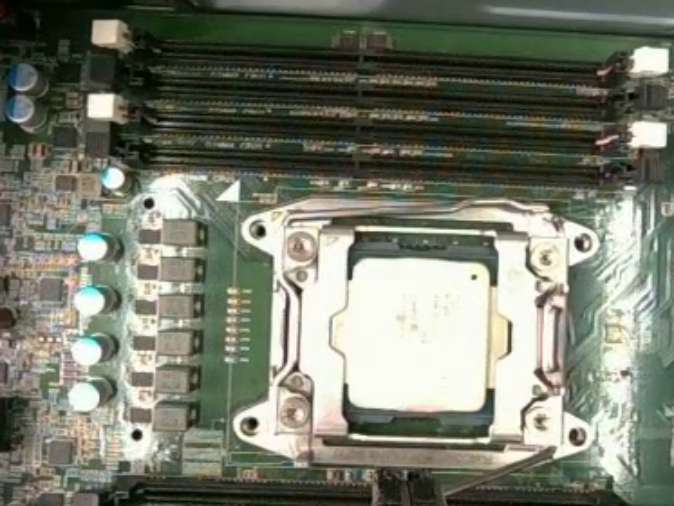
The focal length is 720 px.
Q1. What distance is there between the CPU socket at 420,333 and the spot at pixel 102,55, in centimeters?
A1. around 11.8 centimeters

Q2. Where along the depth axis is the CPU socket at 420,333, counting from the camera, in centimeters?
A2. around 20.1 centimeters

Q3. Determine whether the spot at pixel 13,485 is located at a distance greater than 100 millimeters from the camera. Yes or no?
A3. yes

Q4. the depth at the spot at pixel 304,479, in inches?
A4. around 8.1 inches

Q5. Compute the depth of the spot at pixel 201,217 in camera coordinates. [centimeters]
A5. around 21.2 centimeters

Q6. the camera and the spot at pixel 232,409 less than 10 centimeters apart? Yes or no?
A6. no

